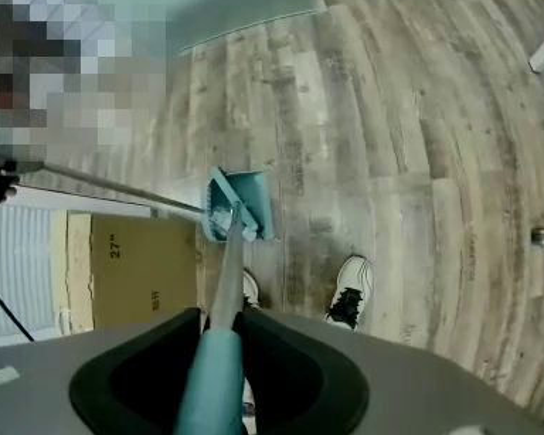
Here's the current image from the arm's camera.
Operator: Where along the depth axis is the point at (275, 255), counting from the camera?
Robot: About 71.6 cm.
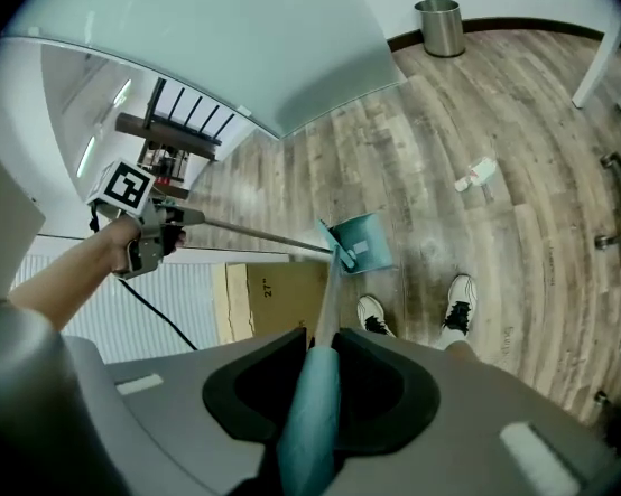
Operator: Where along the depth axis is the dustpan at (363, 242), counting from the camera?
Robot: About 70.7 cm.
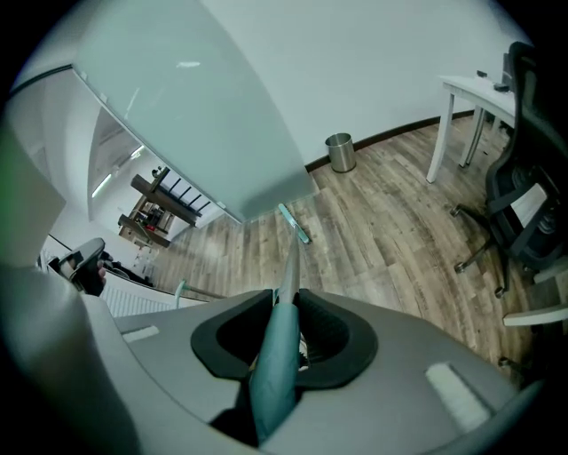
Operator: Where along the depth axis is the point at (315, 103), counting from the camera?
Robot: About 82.7 cm.
